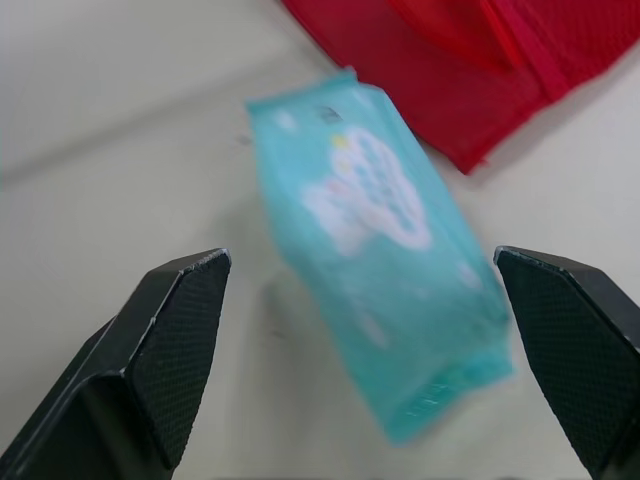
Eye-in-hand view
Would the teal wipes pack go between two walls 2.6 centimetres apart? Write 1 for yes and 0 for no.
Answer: 0
